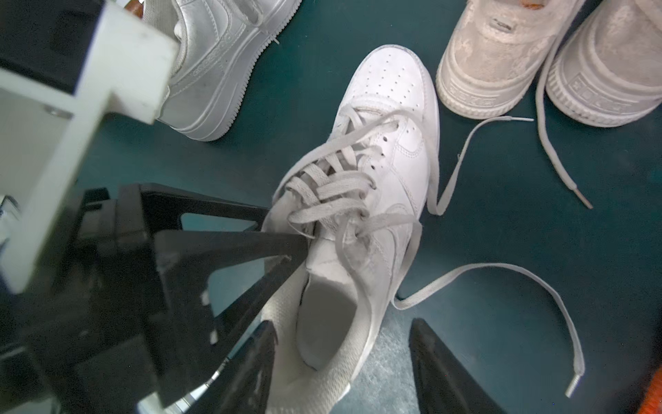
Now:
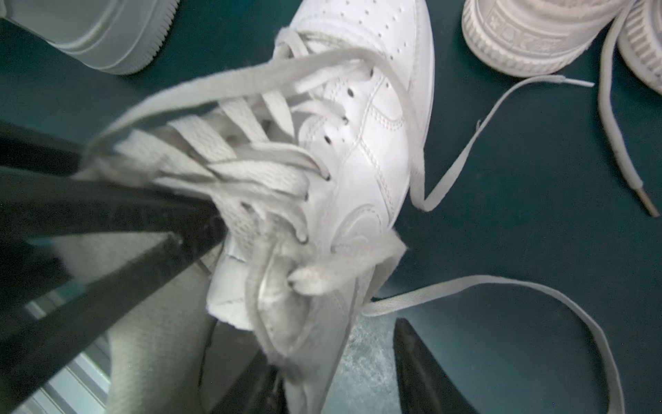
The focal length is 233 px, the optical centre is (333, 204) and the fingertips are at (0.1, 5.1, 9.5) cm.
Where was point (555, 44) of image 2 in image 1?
[493, 100]
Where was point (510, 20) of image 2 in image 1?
[461, 89]
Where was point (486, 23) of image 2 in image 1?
[448, 91]
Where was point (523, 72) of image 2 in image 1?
[480, 117]
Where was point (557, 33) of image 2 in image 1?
[491, 95]
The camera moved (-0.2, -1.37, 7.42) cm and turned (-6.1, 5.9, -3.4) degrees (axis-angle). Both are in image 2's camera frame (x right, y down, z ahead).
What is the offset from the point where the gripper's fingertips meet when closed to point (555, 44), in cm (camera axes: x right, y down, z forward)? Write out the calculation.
Match in image 1: (493, 100)
Lens distortion: small
Corrected for the turn = (493, 100) rotated by (6.1, -5.9, 3.4) degrees = (473, 86)
Parallax in x = 473 − 555 = -82 px
Pixels from centre = 473 − 333 = 140 px
Depth = (focal length × move right − pixels from centre × move ahead) / parallax = (233 × (-0.2) − 140 × 7.42) / (-82) = (-46.6 − 1038.8) / (-82) = -1085.4 / (-82) = 13.2 cm
Right of the camera ≈ 12.7 cm
Down from the camera ≈ -8.5 cm
From the fingertips = (right, down, depth) − fingertips = (12.7, -8.5, 13.2) − (0.1, 5.1, 9.5) = (12.6, -13.6, 3.7) cm
Would closing now pinch that exact spot? no
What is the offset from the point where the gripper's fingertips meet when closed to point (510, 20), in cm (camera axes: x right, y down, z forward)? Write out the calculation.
Match in image 1: (461, 89)
Lens distortion: small
Corrected for the turn = (461, 89) rotated by (6.1, -5.9, 3.4) degrees = (445, 71)
Parallax in x = 445 − 510 = -65 px
Pixels from centre = 445 − 333 = 112 px
Depth = (focal length × move right − pixels from centre × move ahead) / parallax = (233 × (-0.2) − 112 × 7.42) / (-65) = (-46.6 − 831.04) / (-65) = -877.64 / (-65) = 13.5 cm
Right of the camera ≈ 10.3 cm
Down from the camera ≈ -10.0 cm
From the fingertips = (right, down, depth) − fingertips = (10.3, -10.0, 13.5) − (0.1, 5.1, 9.5) = (10.2, -15.1, 4.0) cm
Would closing now pinch that exact spot? no
